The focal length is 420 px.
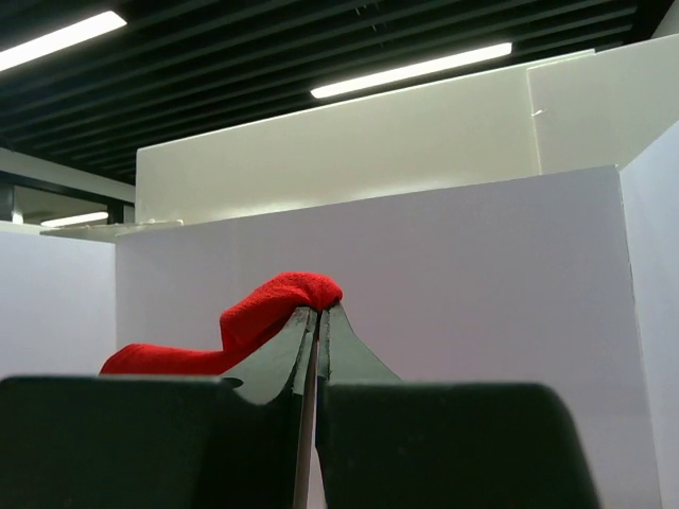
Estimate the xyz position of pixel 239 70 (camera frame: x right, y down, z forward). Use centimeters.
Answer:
(-67.1, -127.0, 275.2)

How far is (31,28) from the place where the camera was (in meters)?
2.443

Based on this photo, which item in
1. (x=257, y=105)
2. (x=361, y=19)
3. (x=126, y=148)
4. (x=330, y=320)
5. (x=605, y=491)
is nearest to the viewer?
(x=330, y=320)

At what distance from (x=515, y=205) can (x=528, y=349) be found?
278 millimetres

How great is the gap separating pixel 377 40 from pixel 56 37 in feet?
6.329

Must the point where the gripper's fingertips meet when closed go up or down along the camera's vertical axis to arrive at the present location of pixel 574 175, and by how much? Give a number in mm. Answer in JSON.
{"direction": "up", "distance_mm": 178}

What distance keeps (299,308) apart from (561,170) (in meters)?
0.890

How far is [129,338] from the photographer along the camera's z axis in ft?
3.694

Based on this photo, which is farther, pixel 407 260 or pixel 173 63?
pixel 173 63

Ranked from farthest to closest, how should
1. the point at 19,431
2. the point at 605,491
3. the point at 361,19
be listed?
1. the point at 361,19
2. the point at 605,491
3. the point at 19,431

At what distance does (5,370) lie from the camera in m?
0.954

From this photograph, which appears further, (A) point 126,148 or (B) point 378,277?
(A) point 126,148

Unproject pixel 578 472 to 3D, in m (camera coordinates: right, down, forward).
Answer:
(0.017, 0.015, 0.030)

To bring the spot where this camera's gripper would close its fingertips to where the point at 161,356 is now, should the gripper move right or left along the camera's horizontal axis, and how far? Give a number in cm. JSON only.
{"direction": "left", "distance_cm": 5.5}

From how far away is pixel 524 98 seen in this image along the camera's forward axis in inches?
35.67

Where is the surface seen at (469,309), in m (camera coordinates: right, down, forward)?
(0.257, 0.096, 0.824)

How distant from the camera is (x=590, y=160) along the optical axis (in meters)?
0.836

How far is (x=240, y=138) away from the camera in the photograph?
1.182 m

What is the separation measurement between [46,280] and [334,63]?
222.8 cm

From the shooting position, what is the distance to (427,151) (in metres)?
0.978

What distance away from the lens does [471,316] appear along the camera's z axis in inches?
32.32

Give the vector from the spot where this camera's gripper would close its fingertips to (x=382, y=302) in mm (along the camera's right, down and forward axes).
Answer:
(97, 72, 736)

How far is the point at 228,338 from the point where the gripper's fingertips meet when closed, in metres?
0.035

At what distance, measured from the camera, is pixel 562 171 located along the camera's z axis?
0.789 meters

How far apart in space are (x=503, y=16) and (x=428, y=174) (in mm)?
2087

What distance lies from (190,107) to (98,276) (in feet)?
7.501

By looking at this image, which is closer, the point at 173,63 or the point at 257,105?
the point at 173,63
